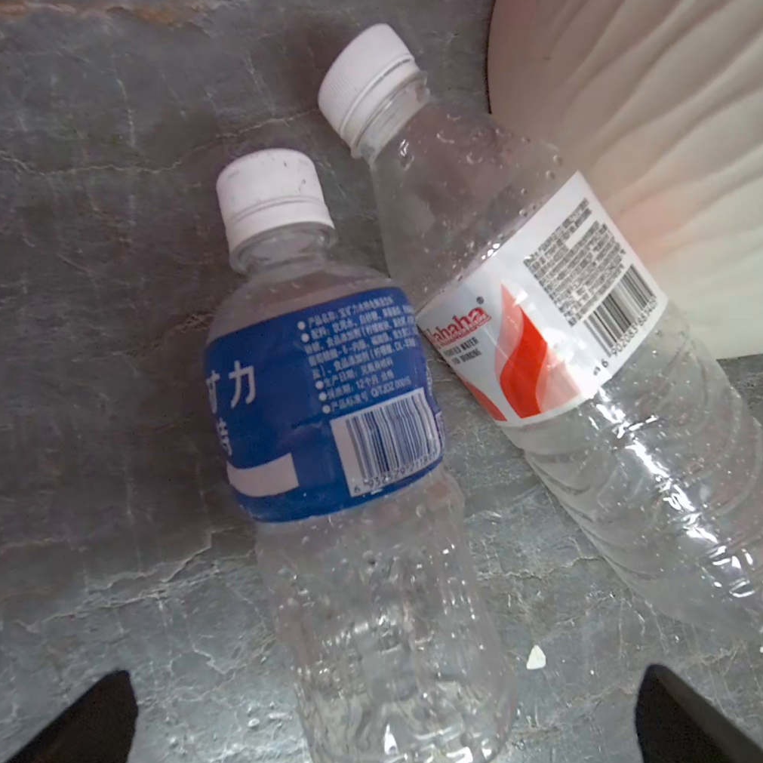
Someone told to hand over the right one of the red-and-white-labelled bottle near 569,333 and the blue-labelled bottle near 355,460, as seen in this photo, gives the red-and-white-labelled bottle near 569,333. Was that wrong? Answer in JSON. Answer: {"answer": "no"}
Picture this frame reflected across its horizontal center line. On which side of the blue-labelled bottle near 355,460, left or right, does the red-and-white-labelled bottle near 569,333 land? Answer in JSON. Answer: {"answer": "right"}
